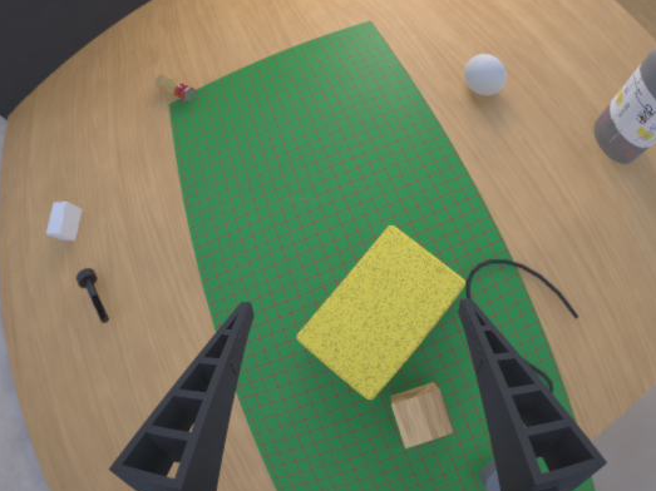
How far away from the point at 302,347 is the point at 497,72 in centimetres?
30.5

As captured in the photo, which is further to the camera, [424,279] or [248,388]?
[248,388]

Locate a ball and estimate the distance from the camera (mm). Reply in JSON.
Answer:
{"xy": [484, 74], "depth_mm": 279}

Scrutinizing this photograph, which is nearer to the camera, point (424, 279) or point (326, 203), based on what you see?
point (424, 279)

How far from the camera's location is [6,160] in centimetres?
43.8

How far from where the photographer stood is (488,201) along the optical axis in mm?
288

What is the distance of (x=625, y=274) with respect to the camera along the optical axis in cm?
24.8

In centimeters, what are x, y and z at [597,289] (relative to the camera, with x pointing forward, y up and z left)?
(25.1, -4.2, -24.1)

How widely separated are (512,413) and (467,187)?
23.7 centimetres

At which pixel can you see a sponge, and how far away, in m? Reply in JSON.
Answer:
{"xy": [380, 312], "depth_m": 0.242}

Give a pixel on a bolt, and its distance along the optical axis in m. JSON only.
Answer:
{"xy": [89, 282], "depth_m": 0.321}

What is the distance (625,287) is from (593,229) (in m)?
0.065

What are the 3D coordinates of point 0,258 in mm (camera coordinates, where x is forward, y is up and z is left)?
(383, -25, 510)

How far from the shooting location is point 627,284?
0.245 meters

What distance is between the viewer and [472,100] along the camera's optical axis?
0.315m

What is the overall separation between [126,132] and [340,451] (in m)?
0.428

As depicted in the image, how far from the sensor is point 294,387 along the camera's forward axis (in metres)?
0.278

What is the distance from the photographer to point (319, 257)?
30.1cm

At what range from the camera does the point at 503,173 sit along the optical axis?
0.292m

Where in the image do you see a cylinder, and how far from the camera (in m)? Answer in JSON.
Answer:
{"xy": [491, 479], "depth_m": 0.212}

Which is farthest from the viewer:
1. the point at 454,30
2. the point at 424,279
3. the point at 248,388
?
the point at 454,30

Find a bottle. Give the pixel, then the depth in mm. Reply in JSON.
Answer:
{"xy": [655, 97], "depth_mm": 182}

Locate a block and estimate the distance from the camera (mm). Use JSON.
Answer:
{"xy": [420, 415], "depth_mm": 224}
